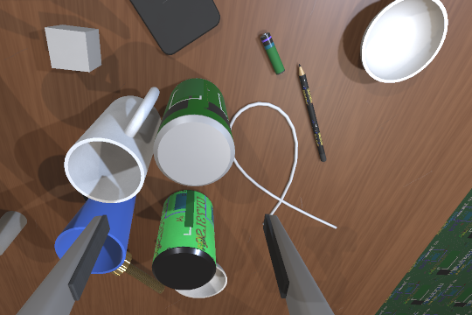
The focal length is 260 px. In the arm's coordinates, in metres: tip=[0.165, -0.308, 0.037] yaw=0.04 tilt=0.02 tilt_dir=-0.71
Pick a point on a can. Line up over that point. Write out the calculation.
Can: at (195, 135)
Going straight down, the gripper lands at: (192, 143)
Error right in the image ≈ 0.002 m
Error up in the image ≈ 0.007 m
Image right, in the arm's axes = (cos(yaw), sin(yaw)) = (cos(0.04), sin(0.04)) = (0.999, 0.040)
Image up, in the arm's axes = (-sin(yaw), cos(yaw)) = (-0.040, 0.999)
Move = error right × image right + error up × image up = 0.002 × (0.999, 0.040) + 0.007 × (-0.040, 0.999) = (0.002, 0.007) m
Target = tip + move = (0.165, -0.308) + (0.002, 0.007) = (0.167, -0.301) m
Distance to move = √(0.002² + 0.007²) = 0.007 m
Lined up before the move (within 0.02 m)? 0.007 < 0.02, so yes
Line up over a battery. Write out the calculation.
Battery: at (272, 53)
Going straight down, the gripper lands at: (192, 143)
Error right in the image ≈ 0.082 m
Error up in the image ≈ 0.049 m
Image right, in the arm's axes = (cos(yaw), sin(yaw)) = (cos(0.04), sin(0.04)) = (0.999, 0.040)
Image up, in the arm's axes = (-sin(yaw), cos(yaw)) = (-0.040, 0.999)
Move = error right × image right + error up × image up = 0.082 × (0.999, 0.040) + 0.049 × (-0.040, 0.999) = (0.080, 0.052) m
Target = tip + move = (0.165, -0.308) + (0.080, 0.052) = (0.245, -0.256) m
Distance to move = √(0.080² + 0.052²) = 0.095 m
Lined up before the move (within 0.02 m)? 0.095 ≥ 0.02, so no
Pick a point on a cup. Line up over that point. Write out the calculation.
Cup: at (117, 232)
Going straight down, the gripper lands at: (192, 143)
Error right in the image ≈ -0.085 m
Error up in the image ≈ -0.119 m
Image right, in the arm's axes = (cos(yaw), sin(yaw)) = (cos(0.04), sin(0.04)) = (0.999, 0.040)
Image up, in the arm's axes = (-sin(yaw), cos(yaw)) = (-0.040, 0.999)
Move = error right × image right + error up × image up = -0.085 × (0.999, 0.040) + (-0.119) × (-0.040, 0.999) = (-0.080, -0.122) m
Target = tip + move = (0.165, -0.308) + (-0.080, -0.122) = (0.085, -0.430) m
Distance to move = √((-0.080)² + (-0.122)²) = 0.146 m
Lined up before the move (within 0.02 m)? 0.146 ≥ 0.02, so no
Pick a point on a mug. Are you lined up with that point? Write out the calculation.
Mug: at (110, 162)
Going straight down, the gripper lands at: (192, 143)
Error right in the image ≈ -0.094 m
Error up in the image ≈ -0.058 m
Image right, in the arm's axes = (cos(yaw), sin(yaw)) = (cos(0.04), sin(0.04)) = (0.999, 0.040)
Image up, in the arm's axes = (-sin(yaw), cos(yaw)) = (-0.040, 0.999)
Move = error right × image right + error up × image up = -0.094 × (0.999, 0.040) + (-0.058) × (-0.040, 0.999) = (-0.092, -0.062) m
Target = tip + move = (0.165, -0.308) + (-0.092, -0.062) = (0.073, -0.370) m
Distance to move = √((-0.092)² + (-0.062)²) = 0.111 m
Lined up (within 0.02 m)? 0.111 ≥ 0.02, so no
